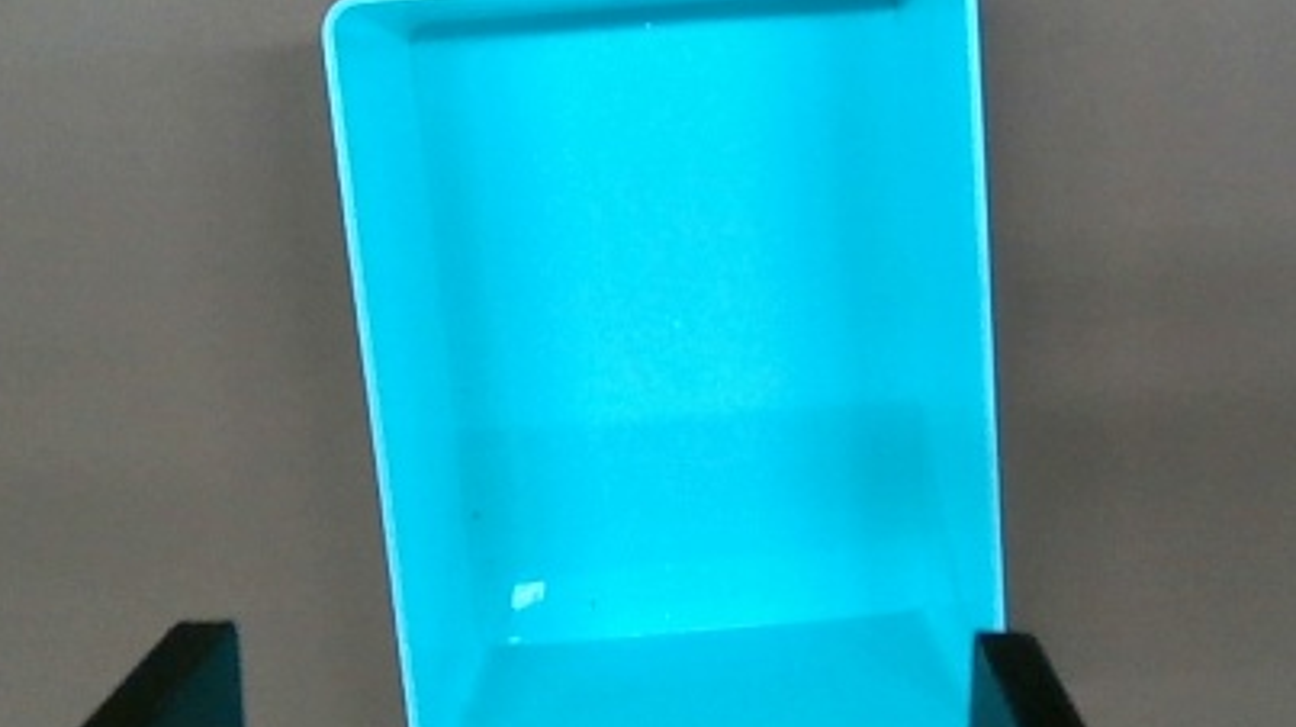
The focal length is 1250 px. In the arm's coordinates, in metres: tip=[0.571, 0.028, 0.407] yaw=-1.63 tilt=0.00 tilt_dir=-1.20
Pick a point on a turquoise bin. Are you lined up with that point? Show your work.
Turquoise bin: at (667, 207)
Going straight down, the gripper lands at: (663, 234)
Error right in the image ~ 0.002 m
Error up in the image ~ 0.012 m
Image right, in the arm's axes = (cos(yaw), sin(yaw)) = (cos(-1.63), sin(-1.63)) = (-0.059, -0.998)
Image up, in the arm's axes = (-sin(yaw), cos(yaw)) = (0.998, -0.059)
Move = error right * image right + error up * image up = 0.002 * (-0.059, -0.998) + 0.012 * (0.998, -0.059) = (0.012, -0.003) m
New position = tip + move = (0.571, 0.028) + (0.012, -0.003) = (0.583, 0.025) m
Distance to move = sqrt(0.012**2 + (-0.003)**2) = 0.012 m
Lined up (within 0.02 m)? 0.012 < 0.02, so yes
